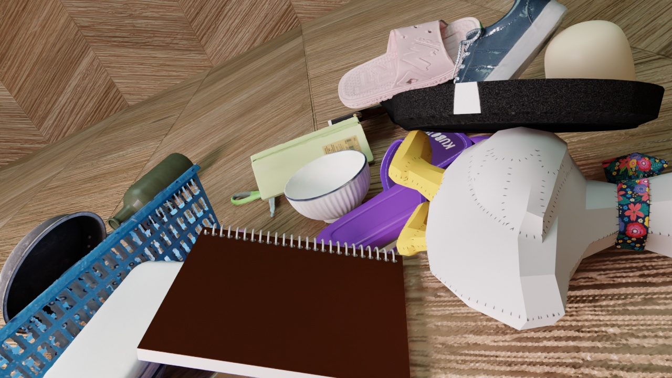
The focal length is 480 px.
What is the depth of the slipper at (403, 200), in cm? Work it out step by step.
Opposite edges: (318, 241), (486, 136)
Real size parallel to the image plane ≈ 23.3 cm
Size in the image = √((486 - 318)² + (241 - 136)²) = 198 px
Depth = focal length · real size / size in the image = 480 · 23.3 / 198 = 56.5 cm
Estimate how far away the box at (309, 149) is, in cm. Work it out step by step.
Opposite edges: (255, 178), (366, 137)
Real size parallel to the image plane ≈ 19.3 cm
Size in the image = √((366 - 255)² + (178 - 137)²) = 118 px
Depth = focal length · real size / size in the image = 480 · 19.3 / 118 = 78.5 cm
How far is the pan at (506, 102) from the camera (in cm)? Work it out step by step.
Opposite edges: (382, 106), (660, 106)
Real size parallel to the image plane ≈ 29.1 cm
Size in the image = 660 - 382 = 278 px
Depth = focal length · real size / size in the image = 480 · 29.1 / 278 = 50.2 cm
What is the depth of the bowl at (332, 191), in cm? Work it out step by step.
Opposite edges: (292, 206), (366, 159)
Real size parallel to the image plane ≈ 11.8 cm
Size in the image = √((366 - 292)² + (206 - 159)²) = 88 px
Depth = focal length · real size / size in the image = 480 · 11.8 / 88 = 64.4 cm
